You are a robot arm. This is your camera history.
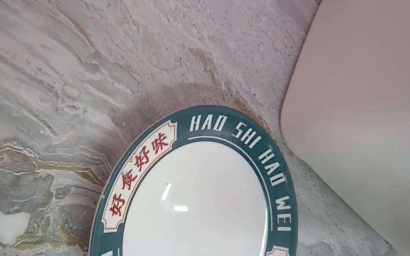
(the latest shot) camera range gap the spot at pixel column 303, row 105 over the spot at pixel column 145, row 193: 79 millimeters
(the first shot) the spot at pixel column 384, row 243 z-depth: 409 millimeters
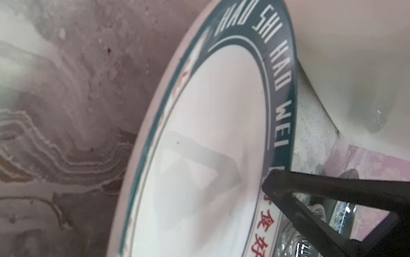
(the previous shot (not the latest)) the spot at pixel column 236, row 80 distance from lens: 267 millimeters
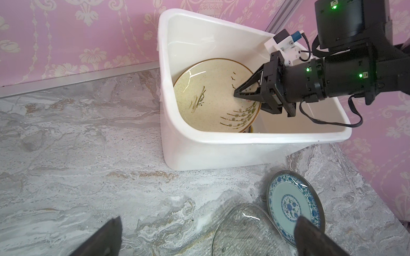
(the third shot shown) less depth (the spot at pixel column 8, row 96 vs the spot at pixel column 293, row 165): the spot at pixel column 8, row 96
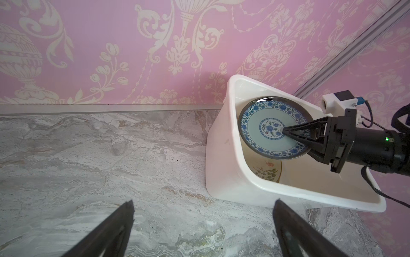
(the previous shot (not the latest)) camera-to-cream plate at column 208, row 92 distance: 373 millimeters
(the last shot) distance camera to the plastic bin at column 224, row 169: 255 millimeters
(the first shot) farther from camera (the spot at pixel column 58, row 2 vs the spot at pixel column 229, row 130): the spot at pixel column 229, row 130
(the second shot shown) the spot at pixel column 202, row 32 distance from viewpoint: 103 millimeters
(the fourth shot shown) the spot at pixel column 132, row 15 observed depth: 248 millimeters
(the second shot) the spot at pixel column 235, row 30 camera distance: 142 millimeters
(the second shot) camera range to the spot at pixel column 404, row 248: 213 millimeters
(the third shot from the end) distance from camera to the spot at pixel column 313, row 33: 208 millimeters
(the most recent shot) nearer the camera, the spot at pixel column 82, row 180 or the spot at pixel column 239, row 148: the spot at pixel column 239, row 148
